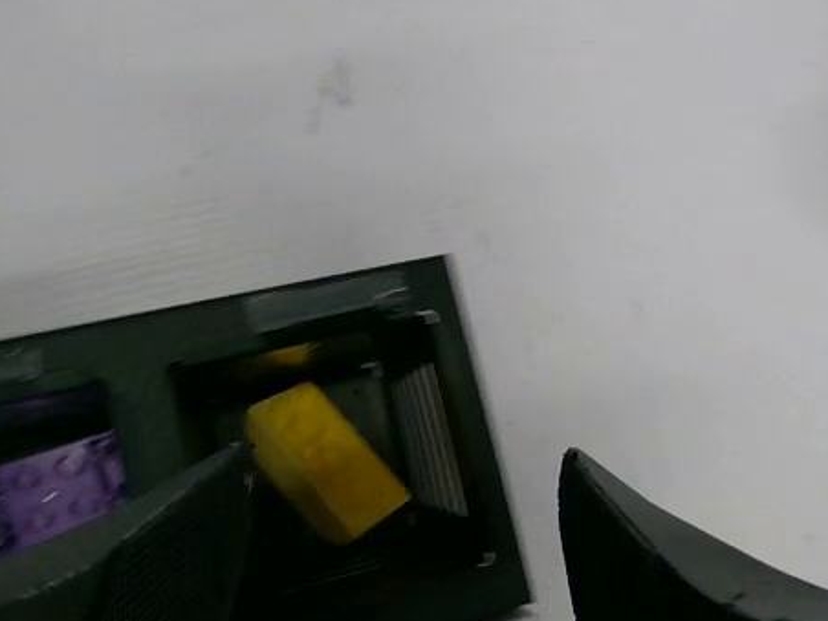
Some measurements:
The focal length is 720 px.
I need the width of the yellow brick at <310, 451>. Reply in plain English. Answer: Maybe 1.3in.
